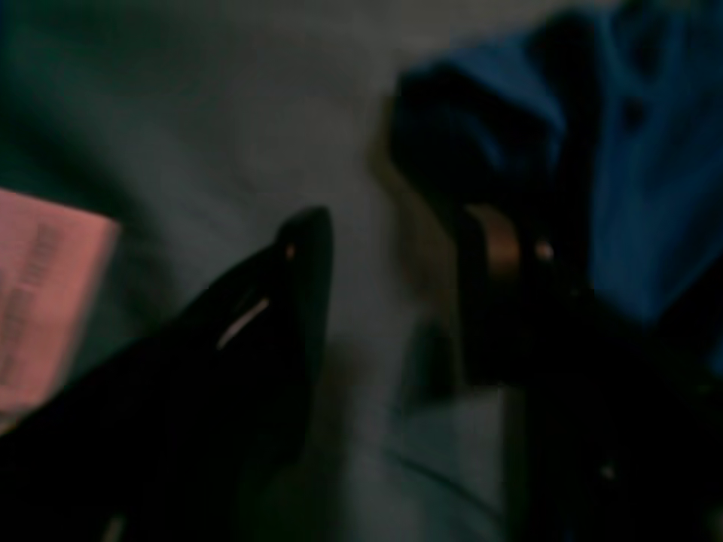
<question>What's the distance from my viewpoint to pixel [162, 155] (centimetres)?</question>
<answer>Approx. 16.1 centimetres.</answer>
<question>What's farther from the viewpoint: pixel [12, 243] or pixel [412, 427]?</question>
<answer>Pixel [12, 243].</answer>
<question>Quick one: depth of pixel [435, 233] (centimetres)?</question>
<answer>Approx. 14.6 centimetres.</answer>
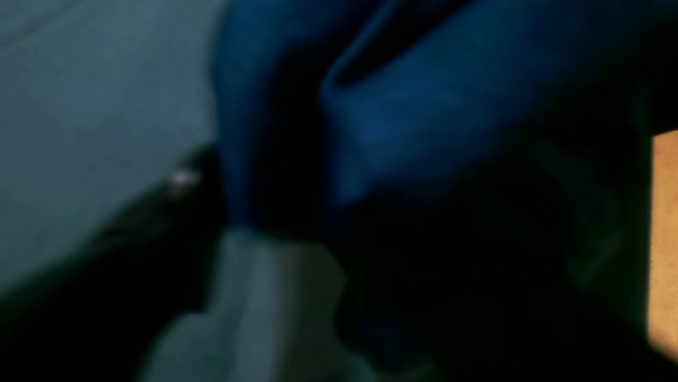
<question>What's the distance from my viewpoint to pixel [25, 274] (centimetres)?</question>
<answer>Approx. 12.8 centimetres.</answer>
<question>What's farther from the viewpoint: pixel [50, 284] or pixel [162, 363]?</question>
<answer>Pixel [162, 363].</answer>
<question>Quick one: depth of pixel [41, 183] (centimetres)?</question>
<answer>Approx. 13.6 centimetres.</answer>
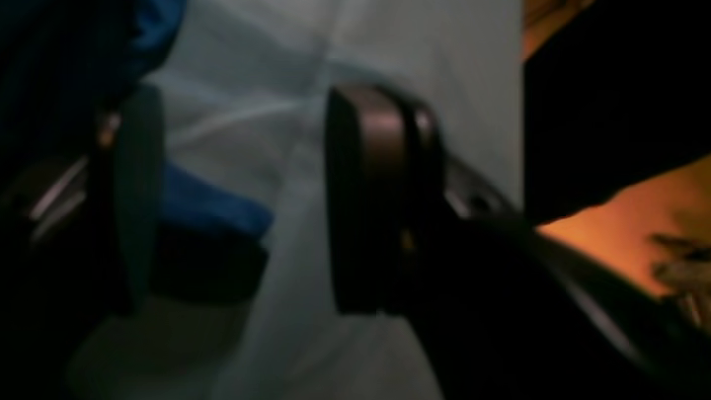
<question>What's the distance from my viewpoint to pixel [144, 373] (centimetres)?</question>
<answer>Approx. 19.1 centimetres.</answer>
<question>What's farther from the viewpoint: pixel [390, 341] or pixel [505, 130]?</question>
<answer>Pixel [505, 130].</answer>
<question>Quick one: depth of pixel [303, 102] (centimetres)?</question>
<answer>Approx. 28.1 centimetres.</answer>
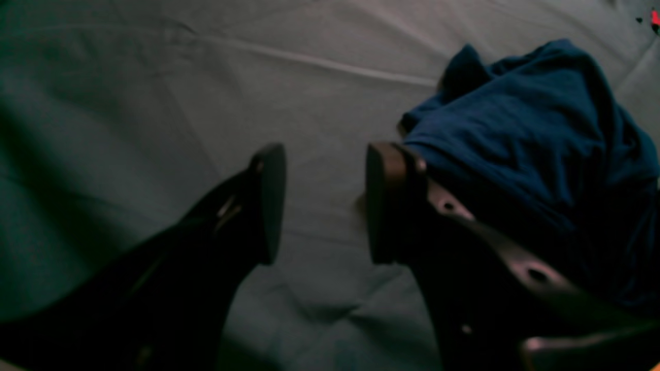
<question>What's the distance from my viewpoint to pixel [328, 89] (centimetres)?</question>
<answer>Approx. 24.2 centimetres.</answer>
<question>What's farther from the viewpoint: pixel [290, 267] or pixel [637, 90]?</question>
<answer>Pixel [637, 90].</answer>
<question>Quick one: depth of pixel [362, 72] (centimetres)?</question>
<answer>Approx. 25.5 centimetres.</answer>
